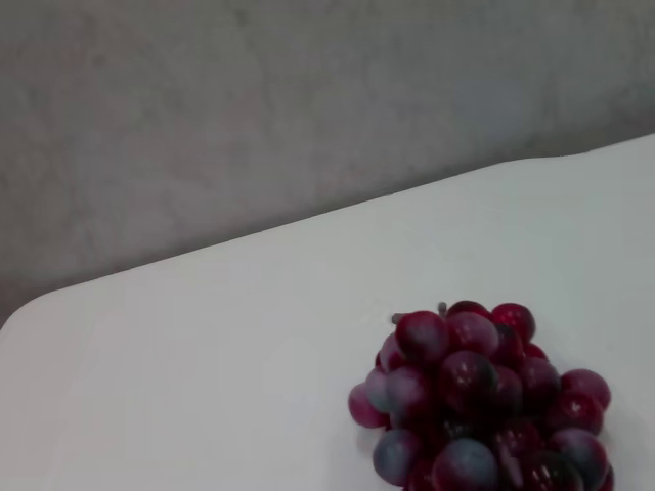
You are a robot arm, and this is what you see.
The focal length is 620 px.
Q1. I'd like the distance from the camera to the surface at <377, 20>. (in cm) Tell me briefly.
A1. The z-distance from the camera to the surface at <377, 20> is 41.3 cm.

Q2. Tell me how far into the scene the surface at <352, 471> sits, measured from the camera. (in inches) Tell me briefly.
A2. From the viewpoint of this photo, the surface at <352, 471> is 9.8 in away.

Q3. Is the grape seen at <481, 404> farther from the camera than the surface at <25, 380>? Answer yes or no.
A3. no

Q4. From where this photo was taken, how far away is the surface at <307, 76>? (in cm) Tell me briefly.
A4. The depth of the surface at <307, 76> is 42.6 cm.

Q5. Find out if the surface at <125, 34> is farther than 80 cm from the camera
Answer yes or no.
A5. no

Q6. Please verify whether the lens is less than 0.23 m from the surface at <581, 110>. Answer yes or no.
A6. no

